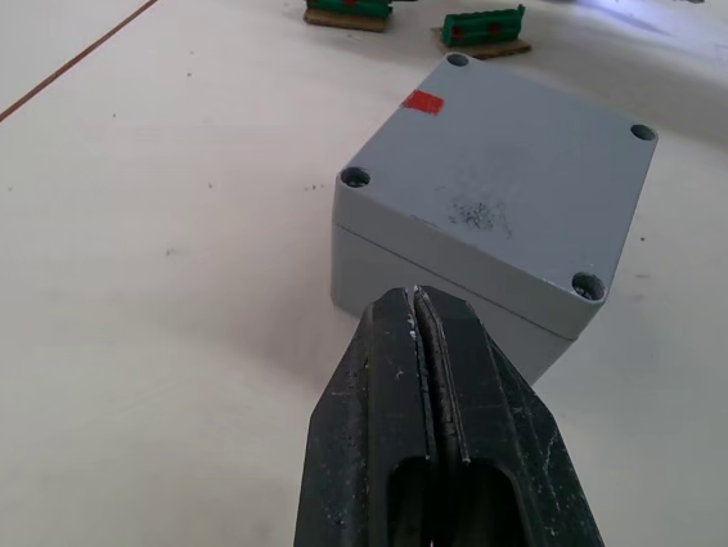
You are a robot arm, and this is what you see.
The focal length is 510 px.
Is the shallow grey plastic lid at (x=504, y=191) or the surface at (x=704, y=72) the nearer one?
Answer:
The shallow grey plastic lid at (x=504, y=191)
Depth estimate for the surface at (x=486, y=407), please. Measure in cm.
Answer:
6.4 centimeters
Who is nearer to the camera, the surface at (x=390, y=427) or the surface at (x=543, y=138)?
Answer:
The surface at (x=390, y=427)
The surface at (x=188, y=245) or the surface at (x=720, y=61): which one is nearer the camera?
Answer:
The surface at (x=188, y=245)
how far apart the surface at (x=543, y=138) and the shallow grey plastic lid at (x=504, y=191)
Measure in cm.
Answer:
3.0 centimeters
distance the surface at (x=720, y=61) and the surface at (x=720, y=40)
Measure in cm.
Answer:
2.6 centimeters
